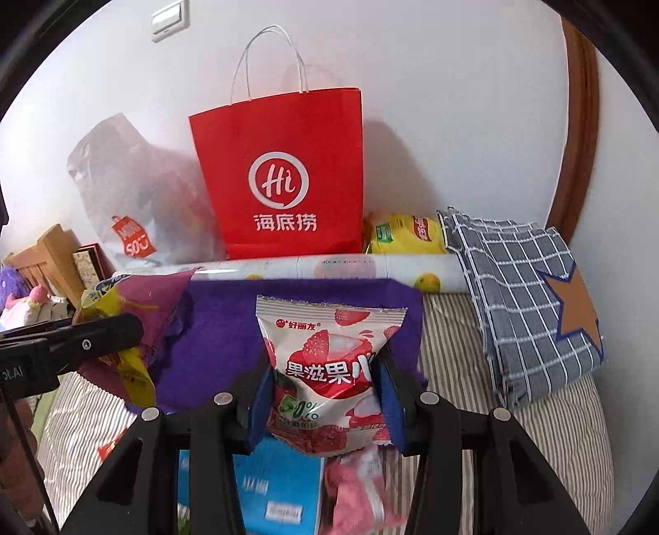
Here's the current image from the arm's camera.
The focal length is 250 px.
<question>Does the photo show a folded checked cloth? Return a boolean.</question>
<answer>True</answer>
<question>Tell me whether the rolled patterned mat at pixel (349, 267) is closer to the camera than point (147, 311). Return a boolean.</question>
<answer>False</answer>
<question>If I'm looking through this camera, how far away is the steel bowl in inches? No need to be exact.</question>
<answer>No steel bowl in view, so I can't say.</answer>
